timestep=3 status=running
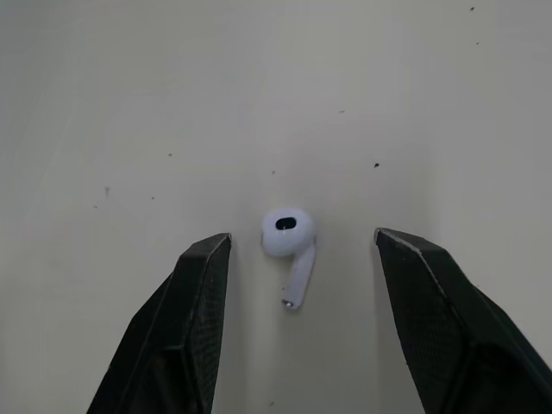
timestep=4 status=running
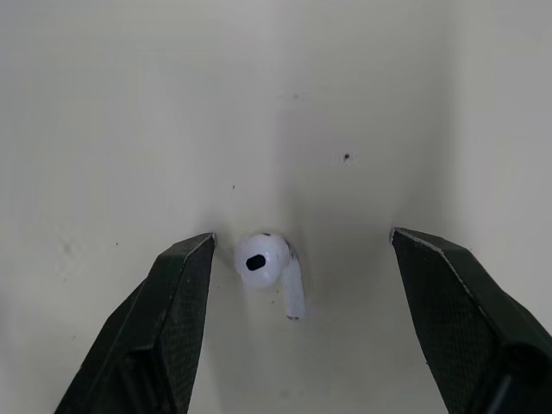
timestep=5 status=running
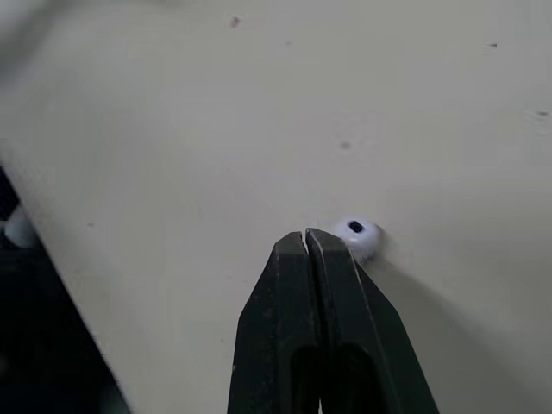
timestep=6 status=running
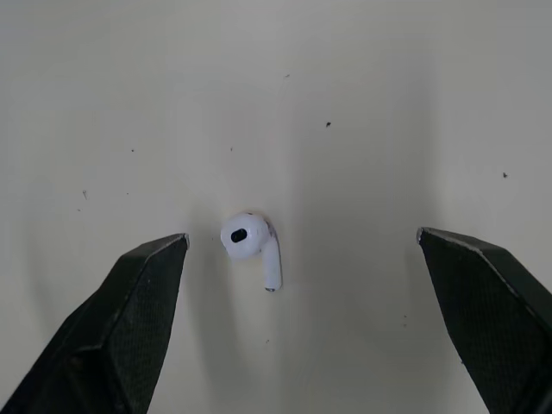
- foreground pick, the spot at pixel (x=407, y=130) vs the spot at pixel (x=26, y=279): The spot at pixel (x=407, y=130)
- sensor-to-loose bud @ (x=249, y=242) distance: 113 mm
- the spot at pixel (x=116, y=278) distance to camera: 70 mm
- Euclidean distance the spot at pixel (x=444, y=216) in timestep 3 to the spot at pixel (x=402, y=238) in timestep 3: 27 mm
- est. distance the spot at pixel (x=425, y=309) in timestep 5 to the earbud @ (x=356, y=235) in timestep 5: 30 mm
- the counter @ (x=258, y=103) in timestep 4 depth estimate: 94 mm
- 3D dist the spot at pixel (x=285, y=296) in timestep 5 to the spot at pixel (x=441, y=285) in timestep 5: 59 mm
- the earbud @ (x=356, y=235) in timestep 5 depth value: 109 mm
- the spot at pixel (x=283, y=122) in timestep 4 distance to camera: 95 mm
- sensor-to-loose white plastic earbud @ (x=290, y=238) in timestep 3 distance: 100 mm
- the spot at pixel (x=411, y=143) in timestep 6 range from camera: 109 mm
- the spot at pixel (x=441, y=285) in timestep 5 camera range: 101 mm
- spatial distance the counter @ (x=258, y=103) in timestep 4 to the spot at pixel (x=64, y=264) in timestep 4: 81 mm
